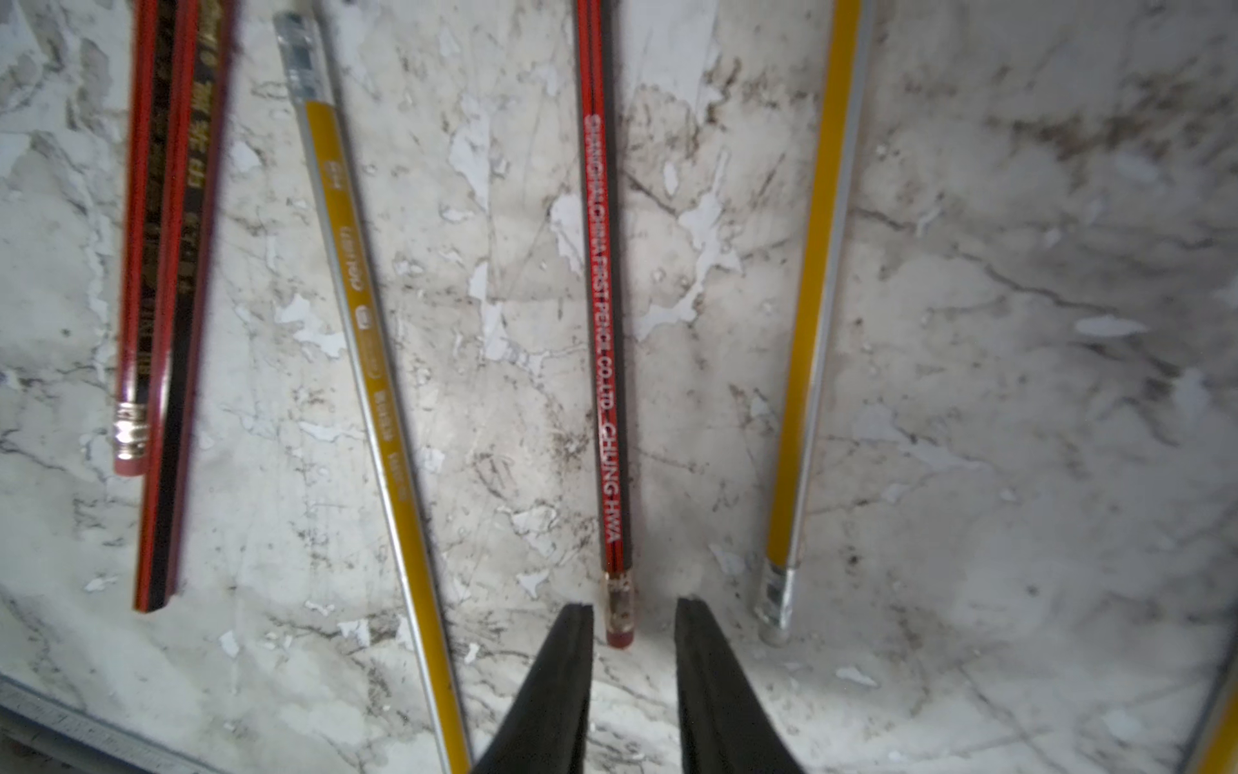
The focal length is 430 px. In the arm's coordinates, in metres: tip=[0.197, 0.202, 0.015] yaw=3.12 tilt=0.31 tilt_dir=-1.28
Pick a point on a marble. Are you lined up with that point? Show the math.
Marble: pixel (1016, 608)
Where the gripper would land: (627, 615)
Offset right in the picture ≈ 0.086 m
Offset up in the picture ≈ 0.005 m
Picture right, in the arm's axes = (cos(yaw), sin(yaw)) = (cos(3.12), sin(3.12)) = (-1.000, 0.022)
Picture up, in the arm's axes = (-sin(yaw), cos(yaw)) = (-0.022, -1.000)
Move = offset right × picture right + offset up × picture up = 0.086 × (-1.000, 0.022) + 0.005 × (-0.022, -1.000) = (-0.086, -0.003) m
New position = tip + move = (0.197, 0.202) + (-0.086, -0.003) = (0.111, 0.199) m
Length of the move = √((-0.086)² + (-0.003)²) = 0.086 m
Lined up (within 0.02 m)? 0.086 ≥ 0.02, so no
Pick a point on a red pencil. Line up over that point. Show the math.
Red pencil: pixel (148, 117)
Where the gripper would land: (627, 615)
Offset right in the picture ≈ -0.100 m
Offset up in the picture ≈ 0.101 m
Picture right, in the arm's axes = (cos(yaw), sin(yaw)) = (cos(3.12), sin(3.12)) = (-1.000, 0.022)
Picture up, in the arm's axes = (-sin(yaw), cos(yaw)) = (-0.022, -1.000)
Move = offset right × picture right + offset up × picture up = -0.100 × (-1.000, 0.022) + 0.101 × (-0.022, -1.000) = (0.098, -0.103) m
New position = tip + move = (0.197, 0.202) + (0.098, -0.103) = (0.295, 0.099) m
Length of the move = √(0.098² + (-0.103)²) = 0.142 m
Lined up to begin with (within 0.02 m)? 0.142 ≥ 0.02, so no
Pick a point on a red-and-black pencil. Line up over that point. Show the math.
Red-and-black pencil: pixel (195, 79)
Where the gripper would land: (627, 615)
Offset right in the picture ≈ -0.088 m
Offset up in the picture ≈ 0.107 m
Picture right, in the arm's axes = (cos(yaw), sin(yaw)) = (cos(3.12), sin(3.12)) = (-1.000, 0.022)
Picture up, in the arm's axes = (-sin(yaw), cos(yaw)) = (-0.022, -1.000)
Move = offset right × picture right + offset up × picture up = -0.088 × (-1.000, 0.022) + 0.107 × (-0.022, -1.000) = (0.086, -0.109) m
New position = tip + move = (0.197, 0.202) + (0.086, -0.109) = (0.283, 0.093) m
Length of the move = √(0.086² + (-0.109)²) = 0.139 m
Lined up to begin with (within 0.02 m)? 0.139 ≥ 0.02, so no
